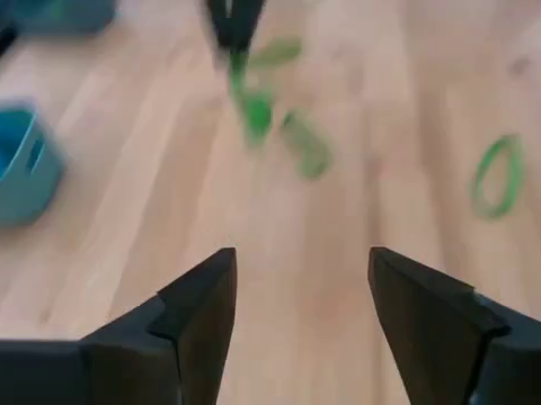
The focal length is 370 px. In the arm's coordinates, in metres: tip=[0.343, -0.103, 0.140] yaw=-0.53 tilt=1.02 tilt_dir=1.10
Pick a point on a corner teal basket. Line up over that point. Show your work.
Corner teal basket: at (14, 198)
Where the gripper would land: (310, 383)
Offset right in the image: about -0.232 m
Offset up in the image: about 0.137 m
Image right, in the arm's axes = (cos(yaw), sin(yaw)) = (cos(-0.53), sin(-0.53)) = (0.863, -0.506)
Image up, in the arm's axes = (-sin(yaw), cos(yaw)) = (0.506, 0.863)
Move = offset right * image right + offset up * image up = -0.232 * (0.863, -0.506) + 0.137 * (0.506, 0.863) = (-0.131, 0.236) m
Target = tip + move = (0.343, -0.103) + (-0.131, 0.236) = (0.212, 0.133) m
Distance to move = sqrt((-0.131)^2 + 0.236^2) = 0.270 m
Lined up already (within 0.02 m)? 0.270 >= 0.02, so no
